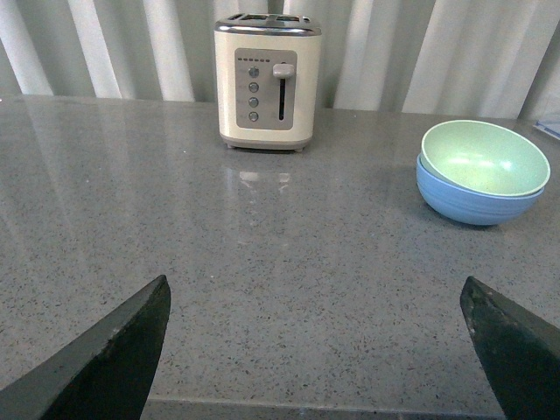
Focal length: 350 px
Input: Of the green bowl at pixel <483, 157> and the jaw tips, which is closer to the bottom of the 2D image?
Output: The jaw tips
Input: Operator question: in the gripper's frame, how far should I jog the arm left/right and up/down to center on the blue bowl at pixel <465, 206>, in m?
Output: Right by 0.186 m, then down by 0.104 m
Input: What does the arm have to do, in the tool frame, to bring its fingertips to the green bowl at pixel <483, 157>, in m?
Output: Right by 0.249 m, then down by 0.087 m, then forward by 0.336 m
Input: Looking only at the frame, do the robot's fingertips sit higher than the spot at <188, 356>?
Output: Yes
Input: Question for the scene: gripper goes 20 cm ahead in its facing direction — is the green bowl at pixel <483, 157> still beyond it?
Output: Yes
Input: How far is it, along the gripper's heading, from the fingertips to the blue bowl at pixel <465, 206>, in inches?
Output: 9.5 in
